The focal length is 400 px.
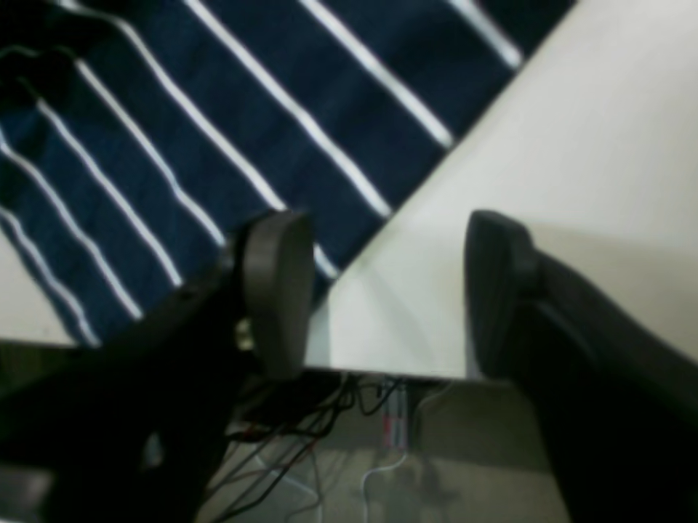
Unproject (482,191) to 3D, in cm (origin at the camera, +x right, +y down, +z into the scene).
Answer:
(3.9, -2.0, 11.2)

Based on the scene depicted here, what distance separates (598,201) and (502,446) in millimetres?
888

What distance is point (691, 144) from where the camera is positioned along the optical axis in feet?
0.294

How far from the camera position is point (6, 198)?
0.202m

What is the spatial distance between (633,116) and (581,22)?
0.091 feet

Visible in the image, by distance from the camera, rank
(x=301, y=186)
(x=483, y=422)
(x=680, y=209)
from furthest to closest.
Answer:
(x=483, y=422), (x=301, y=186), (x=680, y=209)

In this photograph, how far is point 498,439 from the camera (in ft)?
2.750

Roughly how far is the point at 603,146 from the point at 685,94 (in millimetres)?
21

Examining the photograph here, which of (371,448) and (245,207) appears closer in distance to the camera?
(245,207)

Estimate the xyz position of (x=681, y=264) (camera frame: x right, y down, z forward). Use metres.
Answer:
(0.085, 0.001, 0.093)

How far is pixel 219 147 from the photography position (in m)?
0.148

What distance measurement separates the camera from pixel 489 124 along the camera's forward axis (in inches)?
4.26

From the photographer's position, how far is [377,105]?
12.0cm

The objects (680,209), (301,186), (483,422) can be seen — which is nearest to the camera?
(680,209)

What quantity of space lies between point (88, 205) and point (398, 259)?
0.142 meters

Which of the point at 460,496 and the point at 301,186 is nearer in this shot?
the point at 301,186

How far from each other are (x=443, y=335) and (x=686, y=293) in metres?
0.065

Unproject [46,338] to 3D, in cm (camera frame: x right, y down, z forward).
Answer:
(-14.9, 3.8, 21.0)

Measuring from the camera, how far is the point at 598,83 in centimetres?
9.6

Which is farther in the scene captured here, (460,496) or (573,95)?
(460,496)

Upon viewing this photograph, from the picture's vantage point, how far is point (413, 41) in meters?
0.113

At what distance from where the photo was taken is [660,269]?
9.6cm

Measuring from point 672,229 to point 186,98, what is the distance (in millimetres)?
159
